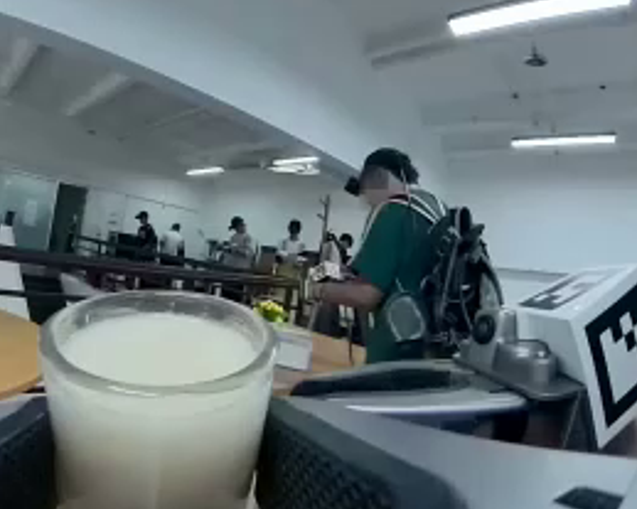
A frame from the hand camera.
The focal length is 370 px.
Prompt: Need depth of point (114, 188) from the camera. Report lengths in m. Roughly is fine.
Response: about 7.0m

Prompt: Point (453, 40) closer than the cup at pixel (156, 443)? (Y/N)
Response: N

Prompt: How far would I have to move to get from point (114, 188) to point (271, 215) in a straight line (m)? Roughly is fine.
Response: about 3.5m

